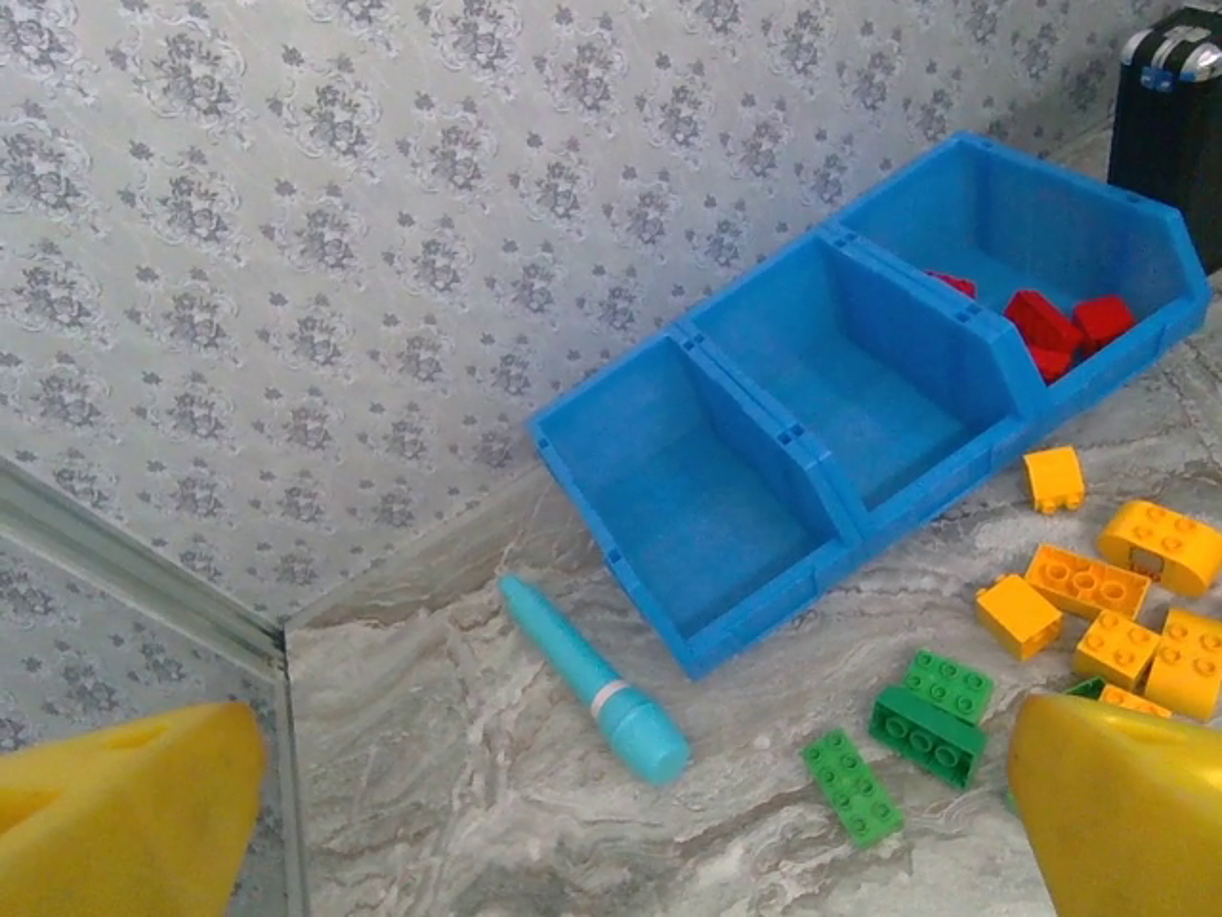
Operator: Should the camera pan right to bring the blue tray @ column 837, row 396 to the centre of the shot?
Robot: Yes
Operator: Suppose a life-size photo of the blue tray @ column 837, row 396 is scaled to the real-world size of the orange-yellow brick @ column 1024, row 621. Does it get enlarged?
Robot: No
